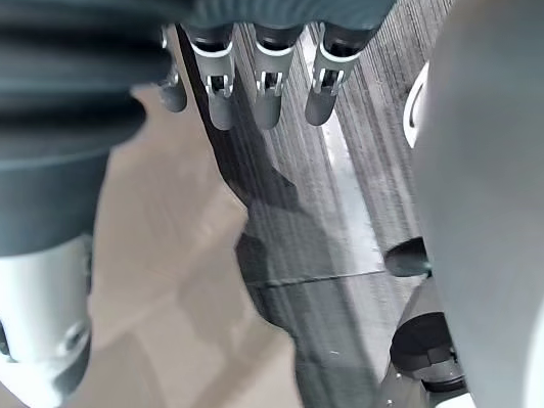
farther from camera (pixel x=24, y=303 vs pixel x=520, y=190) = Pixel x=520, y=190.
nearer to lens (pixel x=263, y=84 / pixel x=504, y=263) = Pixel x=504, y=263.
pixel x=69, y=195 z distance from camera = 57mm.
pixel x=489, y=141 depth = 104mm.
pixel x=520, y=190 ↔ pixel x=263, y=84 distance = 122mm.
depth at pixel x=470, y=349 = 115mm.
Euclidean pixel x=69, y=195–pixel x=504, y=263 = 118mm.
